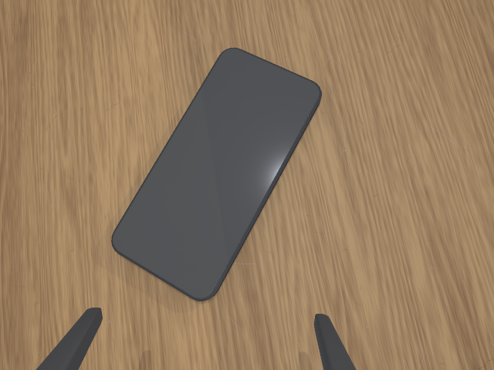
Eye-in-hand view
How far off are the gripper fingertips from the phone (cm)? No need to be exact. Digits only.
Answer:
11
How far apart are the jaw tips and pixel x=69, y=71 (cm)? No need to be exact. Digits only.
Answer:
21
In the wrist view, how should the gripper be shifted to sit in line with pixel x=79, y=155 (cm)? No need to be exact. Digits only. Count left and up as positive.
Answer:
[10, 1]
How much farther forward along the gripper's axis is pixel x=179, y=307 than the fingertips (cm)? No need to be exact. Digits only.
Answer:
7
Check whether pixel x=179, y=307 lies right of the TCP.
Answer:
no
